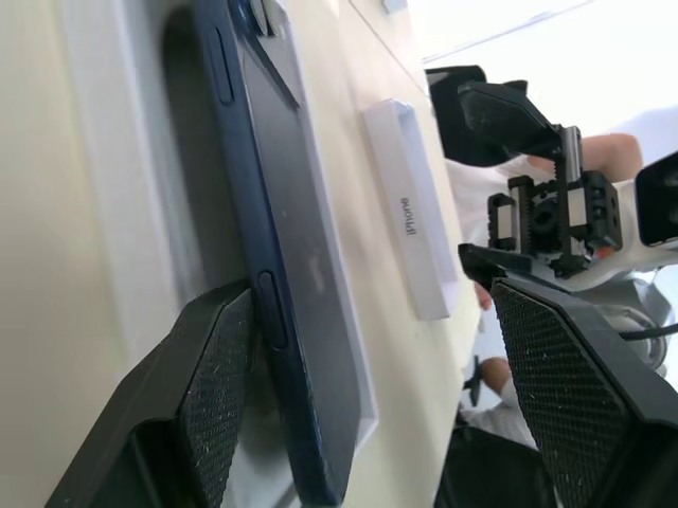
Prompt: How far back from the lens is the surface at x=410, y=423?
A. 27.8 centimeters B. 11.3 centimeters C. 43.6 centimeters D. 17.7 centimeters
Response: A

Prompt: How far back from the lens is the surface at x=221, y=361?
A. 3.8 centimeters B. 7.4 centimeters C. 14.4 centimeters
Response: B

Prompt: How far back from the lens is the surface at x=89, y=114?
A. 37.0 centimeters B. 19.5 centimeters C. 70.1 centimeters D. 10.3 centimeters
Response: D

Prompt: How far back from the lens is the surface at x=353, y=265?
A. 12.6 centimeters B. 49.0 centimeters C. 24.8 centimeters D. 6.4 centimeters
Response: C

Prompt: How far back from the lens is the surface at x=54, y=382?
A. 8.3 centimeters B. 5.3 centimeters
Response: A

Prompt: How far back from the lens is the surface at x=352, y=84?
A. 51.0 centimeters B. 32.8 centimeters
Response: B

